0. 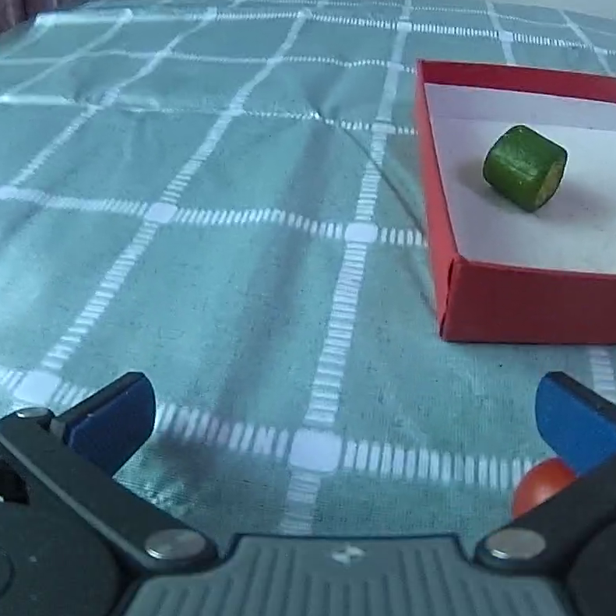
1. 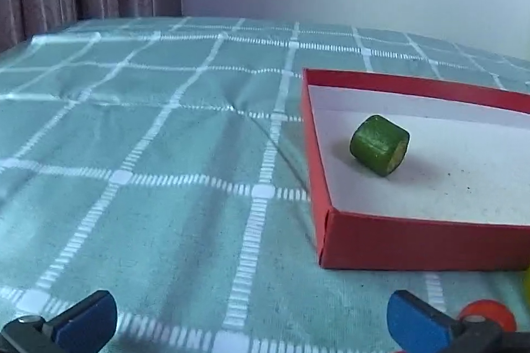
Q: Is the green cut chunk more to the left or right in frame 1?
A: right
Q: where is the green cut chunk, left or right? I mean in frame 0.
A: right
